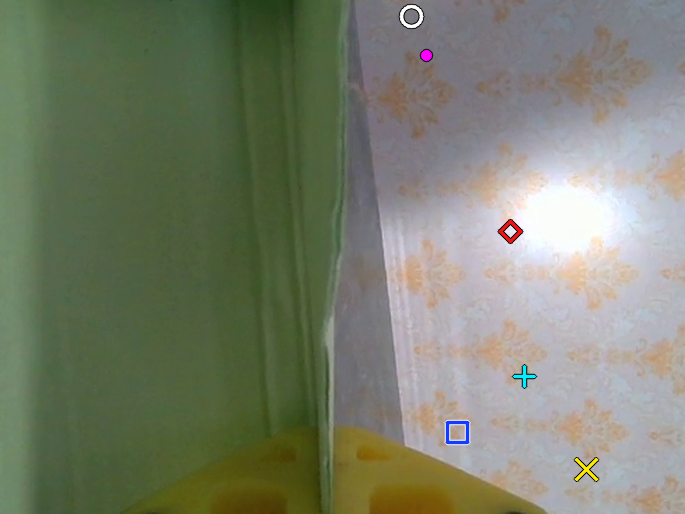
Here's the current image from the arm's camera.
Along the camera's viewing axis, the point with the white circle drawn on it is 38 cm out.
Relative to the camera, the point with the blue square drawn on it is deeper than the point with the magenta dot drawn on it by 12 cm.
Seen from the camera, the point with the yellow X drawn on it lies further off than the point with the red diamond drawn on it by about 6 cm.
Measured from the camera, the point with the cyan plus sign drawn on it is 46 cm away.
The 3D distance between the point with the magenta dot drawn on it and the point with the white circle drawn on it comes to 3 cm.
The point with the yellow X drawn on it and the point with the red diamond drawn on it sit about 23 cm from each other.
